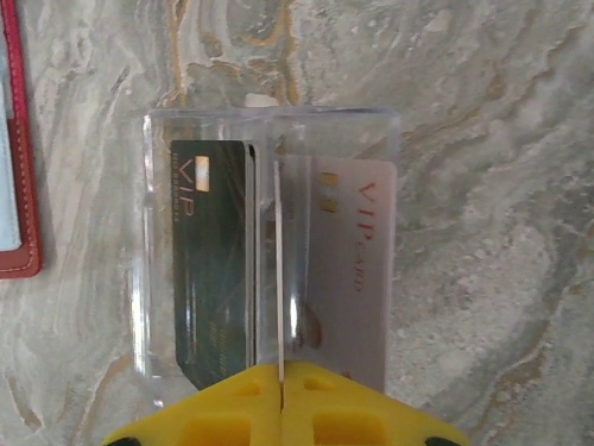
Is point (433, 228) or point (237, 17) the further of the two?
point (433, 228)

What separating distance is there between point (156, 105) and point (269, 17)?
53mm

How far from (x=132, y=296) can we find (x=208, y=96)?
0.083m

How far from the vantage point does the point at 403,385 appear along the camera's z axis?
200mm

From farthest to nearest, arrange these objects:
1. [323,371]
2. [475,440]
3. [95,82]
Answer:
[475,440]
[95,82]
[323,371]

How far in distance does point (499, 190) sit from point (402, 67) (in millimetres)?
63

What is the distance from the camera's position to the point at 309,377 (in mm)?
83

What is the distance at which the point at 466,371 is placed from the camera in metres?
0.202

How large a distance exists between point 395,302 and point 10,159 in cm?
15.6

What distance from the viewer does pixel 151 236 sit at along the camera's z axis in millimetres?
177

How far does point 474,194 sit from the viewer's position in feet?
0.619

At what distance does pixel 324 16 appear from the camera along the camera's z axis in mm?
170

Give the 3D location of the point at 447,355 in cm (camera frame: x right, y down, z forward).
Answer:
(6.3, 5.5, 20.0)

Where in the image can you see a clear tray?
(271, 115)

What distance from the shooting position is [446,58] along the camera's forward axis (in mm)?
178

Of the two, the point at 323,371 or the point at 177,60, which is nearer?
the point at 323,371

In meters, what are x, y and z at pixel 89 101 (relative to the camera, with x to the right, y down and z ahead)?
(-0.076, -0.045, 0.165)

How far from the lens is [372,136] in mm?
178
